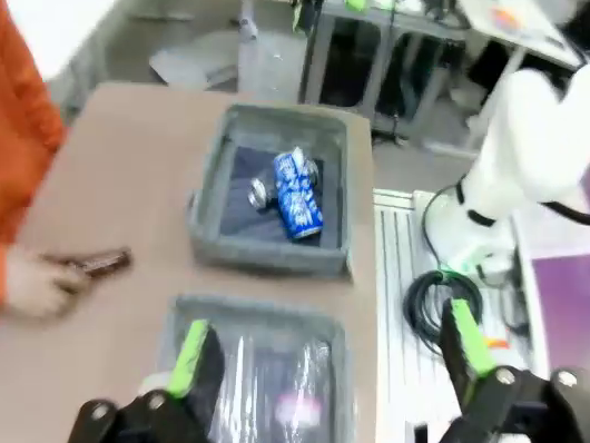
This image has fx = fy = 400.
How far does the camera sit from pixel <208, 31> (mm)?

2458 millimetres

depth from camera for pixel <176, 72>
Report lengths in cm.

205.2 centimetres

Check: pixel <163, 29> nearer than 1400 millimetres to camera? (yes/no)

no

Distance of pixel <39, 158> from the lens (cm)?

64.8 centimetres

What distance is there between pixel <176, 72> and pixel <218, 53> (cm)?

30.3 centimetres

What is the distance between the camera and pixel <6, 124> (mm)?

537 millimetres

